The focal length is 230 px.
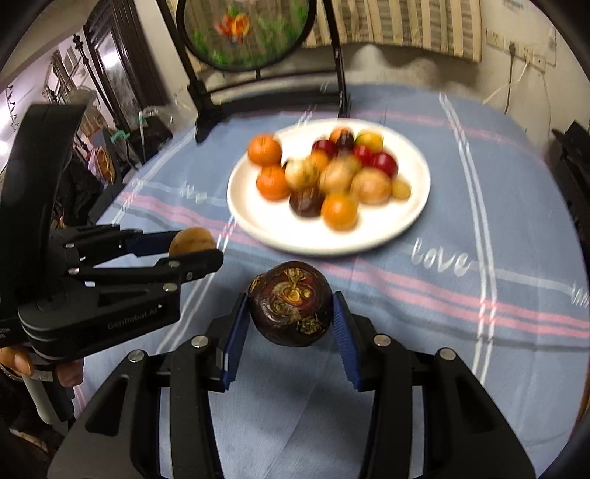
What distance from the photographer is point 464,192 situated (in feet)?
0.739

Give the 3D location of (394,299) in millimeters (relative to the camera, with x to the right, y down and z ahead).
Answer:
(92, 54, 187)

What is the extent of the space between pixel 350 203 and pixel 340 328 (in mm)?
144

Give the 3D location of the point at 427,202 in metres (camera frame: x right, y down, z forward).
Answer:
(0.162, -0.045, 0.234)

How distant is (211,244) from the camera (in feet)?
0.535

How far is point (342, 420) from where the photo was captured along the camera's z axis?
0.136 metres

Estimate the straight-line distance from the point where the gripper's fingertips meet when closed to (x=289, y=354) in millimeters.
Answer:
83

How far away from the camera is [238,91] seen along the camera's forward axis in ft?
3.460

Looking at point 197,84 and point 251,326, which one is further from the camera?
point 197,84

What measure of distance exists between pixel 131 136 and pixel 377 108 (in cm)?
182.1

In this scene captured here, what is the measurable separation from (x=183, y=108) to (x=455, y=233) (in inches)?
54.30

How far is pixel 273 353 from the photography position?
18.6 centimetres

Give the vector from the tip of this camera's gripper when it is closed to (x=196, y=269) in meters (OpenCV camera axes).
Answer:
(-0.062, -0.018, 0.005)

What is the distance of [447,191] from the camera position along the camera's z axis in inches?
9.20

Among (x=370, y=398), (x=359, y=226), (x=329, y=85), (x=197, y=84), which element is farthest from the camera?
(x=329, y=85)

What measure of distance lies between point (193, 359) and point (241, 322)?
34 millimetres

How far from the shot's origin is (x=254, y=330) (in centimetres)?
20.3

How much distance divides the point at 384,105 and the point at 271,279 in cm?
45.3

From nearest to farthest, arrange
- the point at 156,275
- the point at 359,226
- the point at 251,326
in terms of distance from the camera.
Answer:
the point at 156,275 < the point at 251,326 < the point at 359,226

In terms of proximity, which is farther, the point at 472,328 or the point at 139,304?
the point at 472,328

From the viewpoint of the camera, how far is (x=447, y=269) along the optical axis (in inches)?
7.30

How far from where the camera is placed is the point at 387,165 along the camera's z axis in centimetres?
24.2

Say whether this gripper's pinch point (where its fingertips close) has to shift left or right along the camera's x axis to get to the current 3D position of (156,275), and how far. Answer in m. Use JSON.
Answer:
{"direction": "left", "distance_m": 0.070}

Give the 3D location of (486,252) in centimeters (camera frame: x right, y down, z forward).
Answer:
(20.9, 1.4, 17.7)

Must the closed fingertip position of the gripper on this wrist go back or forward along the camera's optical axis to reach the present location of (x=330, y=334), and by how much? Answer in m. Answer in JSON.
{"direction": "forward", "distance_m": 0.055}

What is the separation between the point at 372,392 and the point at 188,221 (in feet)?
1.020

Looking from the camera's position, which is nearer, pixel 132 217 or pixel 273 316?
pixel 273 316
